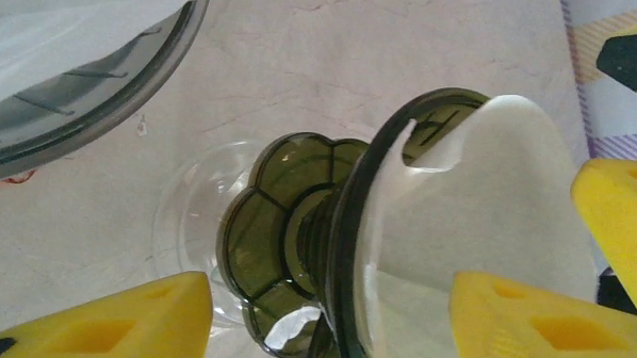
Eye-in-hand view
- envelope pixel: Not in frame
